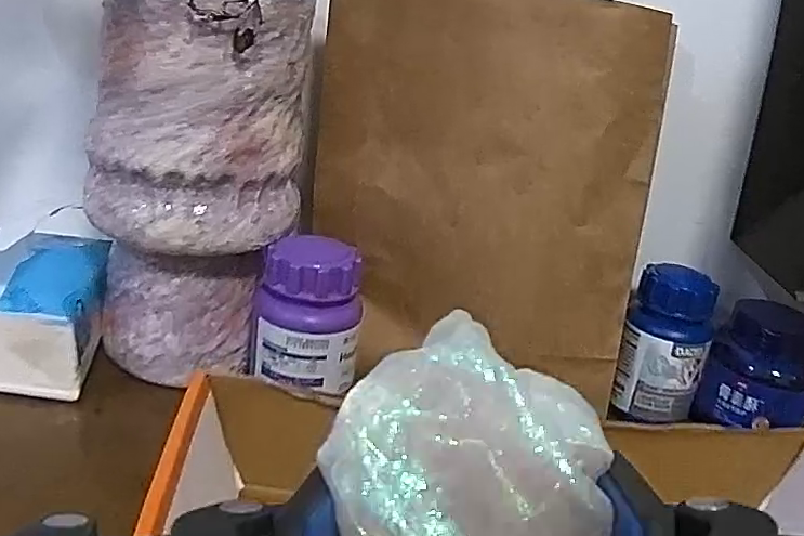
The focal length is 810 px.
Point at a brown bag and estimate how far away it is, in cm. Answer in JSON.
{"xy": [491, 118], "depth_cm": 45.5}
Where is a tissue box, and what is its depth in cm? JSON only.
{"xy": [16, 328], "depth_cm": 40.4}
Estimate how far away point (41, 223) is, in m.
0.505
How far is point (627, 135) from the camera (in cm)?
46.4
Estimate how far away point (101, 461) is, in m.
0.387
